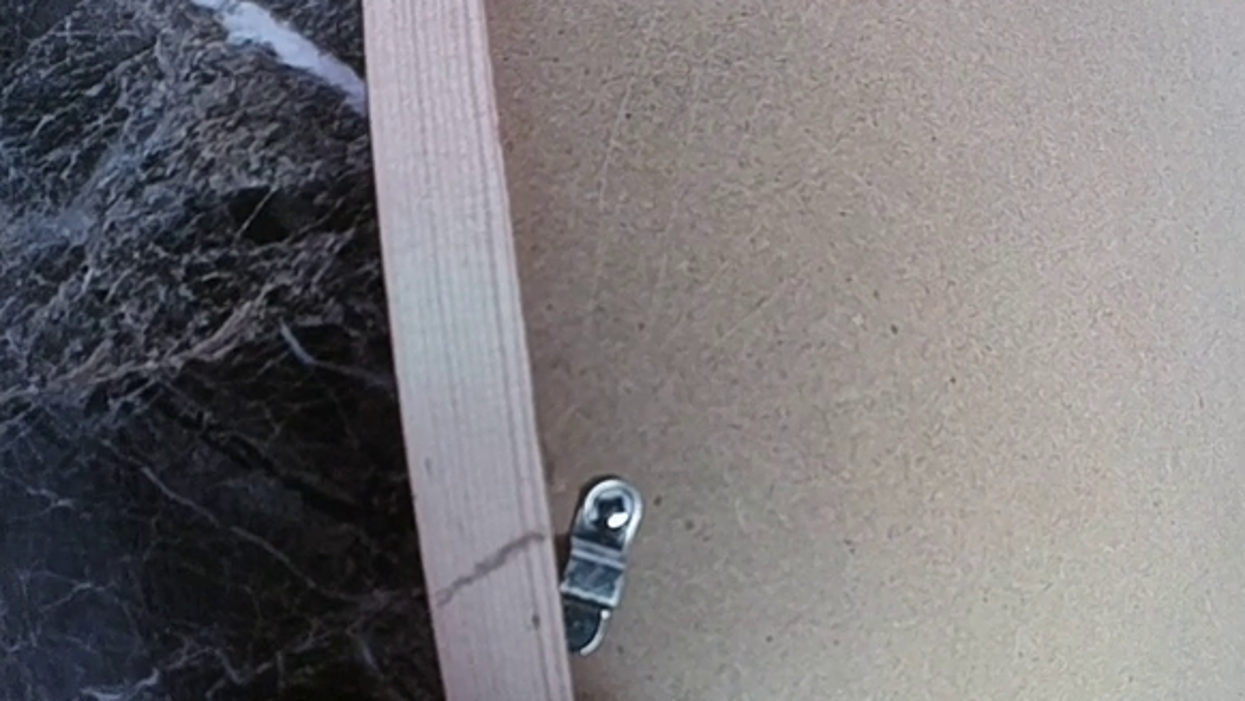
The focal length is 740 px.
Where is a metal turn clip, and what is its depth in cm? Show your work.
Position in the image: (611, 504)
Edge pixels: (573, 652), (617, 478)
Size in the image = sqrt((617 - 573)^2 + (652 - 478)^2) = 179 px
Physical size: about 2.5 cm
Depth = focal length * physical size / size in the image = 740 * 2.5 / 179 = 10.3 cm
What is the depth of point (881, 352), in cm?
10.4
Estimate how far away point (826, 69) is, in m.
0.101
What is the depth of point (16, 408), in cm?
8.7
